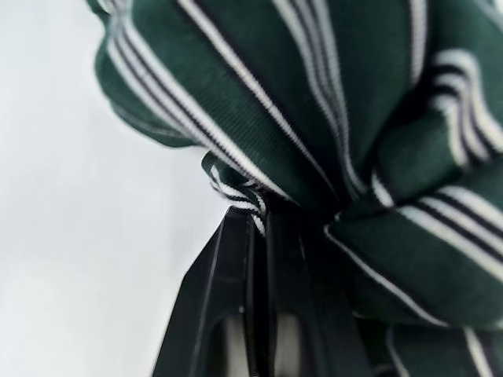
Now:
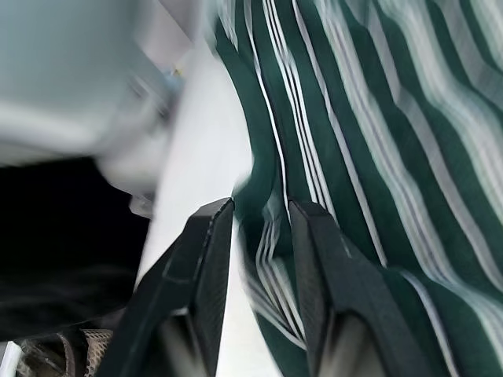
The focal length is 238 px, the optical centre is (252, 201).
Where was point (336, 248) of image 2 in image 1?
on the gripper
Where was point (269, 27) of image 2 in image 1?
out of view
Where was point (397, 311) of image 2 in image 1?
on the gripper
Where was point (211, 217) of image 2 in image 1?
on the gripper
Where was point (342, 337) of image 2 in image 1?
on the gripper
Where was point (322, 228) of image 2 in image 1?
on the gripper
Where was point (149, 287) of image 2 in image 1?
on the gripper
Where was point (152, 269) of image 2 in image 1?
on the gripper
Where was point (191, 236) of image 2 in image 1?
on the gripper
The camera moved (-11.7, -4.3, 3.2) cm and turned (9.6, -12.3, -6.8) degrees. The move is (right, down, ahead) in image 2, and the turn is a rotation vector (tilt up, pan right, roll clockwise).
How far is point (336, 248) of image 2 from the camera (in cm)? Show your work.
Match in image 1: it moves with the camera, so can't triangulate
Depth by eye ≈ 6.4 cm
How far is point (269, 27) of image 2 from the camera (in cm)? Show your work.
Match in image 1: out of view, so can't triangulate
Depth by eye ≈ 18.4 cm
